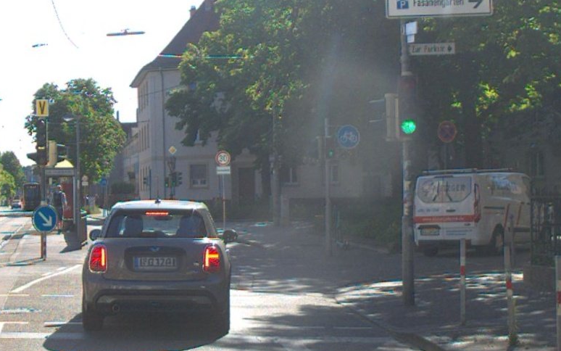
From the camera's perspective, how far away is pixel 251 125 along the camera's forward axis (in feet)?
214

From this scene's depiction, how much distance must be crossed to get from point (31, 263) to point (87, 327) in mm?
13973

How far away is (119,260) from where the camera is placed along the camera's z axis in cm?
1252

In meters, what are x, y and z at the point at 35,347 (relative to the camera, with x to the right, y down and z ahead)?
(-2.46, 1.65, 11.58)

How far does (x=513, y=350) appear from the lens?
37.0 ft

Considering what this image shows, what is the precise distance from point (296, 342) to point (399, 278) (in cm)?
913

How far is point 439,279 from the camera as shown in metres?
20.5

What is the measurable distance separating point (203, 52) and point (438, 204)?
47443 millimetres

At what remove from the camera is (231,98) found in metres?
76.6

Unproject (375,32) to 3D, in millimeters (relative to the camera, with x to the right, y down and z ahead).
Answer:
(2727, -3943, 34504)

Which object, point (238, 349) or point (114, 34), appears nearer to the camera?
point (238, 349)

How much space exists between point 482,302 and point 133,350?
604cm

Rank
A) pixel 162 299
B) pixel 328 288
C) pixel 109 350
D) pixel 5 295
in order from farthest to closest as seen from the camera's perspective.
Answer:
pixel 328 288
pixel 5 295
pixel 162 299
pixel 109 350

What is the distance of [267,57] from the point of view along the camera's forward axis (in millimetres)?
36505

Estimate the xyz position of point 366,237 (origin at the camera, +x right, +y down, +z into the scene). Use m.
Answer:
(2.50, 1.75, 34.78)

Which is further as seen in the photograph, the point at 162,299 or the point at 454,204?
the point at 454,204

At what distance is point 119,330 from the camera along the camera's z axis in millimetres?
13106

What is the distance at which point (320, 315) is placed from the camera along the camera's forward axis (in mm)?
15352

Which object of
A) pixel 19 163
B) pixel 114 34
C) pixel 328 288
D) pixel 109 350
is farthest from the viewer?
pixel 114 34

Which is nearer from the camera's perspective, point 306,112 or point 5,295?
point 5,295

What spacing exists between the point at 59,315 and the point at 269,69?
2284 centimetres

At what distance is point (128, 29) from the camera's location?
1992 inches

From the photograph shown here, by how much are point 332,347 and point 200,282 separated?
1.54 metres
